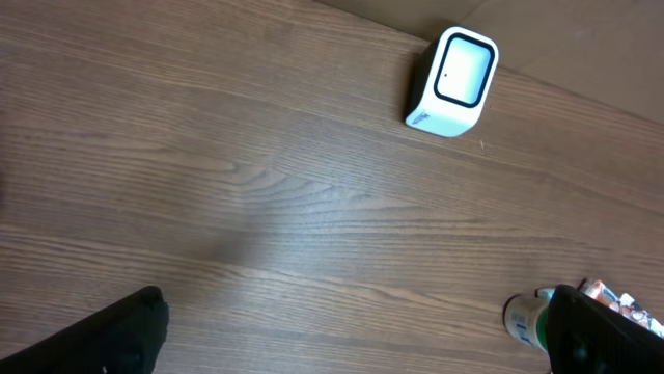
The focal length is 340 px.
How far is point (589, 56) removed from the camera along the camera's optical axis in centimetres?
49.4

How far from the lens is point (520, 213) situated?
0.537 meters

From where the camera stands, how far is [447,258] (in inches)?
19.43

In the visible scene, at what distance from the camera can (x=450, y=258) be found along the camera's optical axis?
0.495 metres

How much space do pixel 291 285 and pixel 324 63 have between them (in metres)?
0.305

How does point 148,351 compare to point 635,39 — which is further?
point 635,39

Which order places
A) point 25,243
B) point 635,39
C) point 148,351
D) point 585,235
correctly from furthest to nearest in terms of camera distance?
1. point 585,235
2. point 635,39
3. point 25,243
4. point 148,351

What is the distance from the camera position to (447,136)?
50.8 cm

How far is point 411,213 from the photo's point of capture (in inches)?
19.14

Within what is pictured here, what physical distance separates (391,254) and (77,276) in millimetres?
380

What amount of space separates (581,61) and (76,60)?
693 mm

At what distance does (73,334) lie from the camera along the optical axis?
6.7 cm

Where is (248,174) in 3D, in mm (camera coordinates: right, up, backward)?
(-109, 17, -432)

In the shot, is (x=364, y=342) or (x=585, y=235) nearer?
(x=364, y=342)

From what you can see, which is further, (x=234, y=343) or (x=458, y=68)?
(x=458, y=68)

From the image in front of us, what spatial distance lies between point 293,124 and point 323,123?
0.042 m

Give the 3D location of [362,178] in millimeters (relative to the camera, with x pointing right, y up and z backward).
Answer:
(40, 13, -472)

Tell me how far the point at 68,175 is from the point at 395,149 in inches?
16.09

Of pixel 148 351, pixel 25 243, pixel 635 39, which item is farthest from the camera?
pixel 635 39

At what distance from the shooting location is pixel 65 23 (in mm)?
395

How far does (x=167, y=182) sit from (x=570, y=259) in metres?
0.624

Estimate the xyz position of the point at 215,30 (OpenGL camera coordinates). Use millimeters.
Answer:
(-156, 206, -440)

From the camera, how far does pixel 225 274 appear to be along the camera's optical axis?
411mm
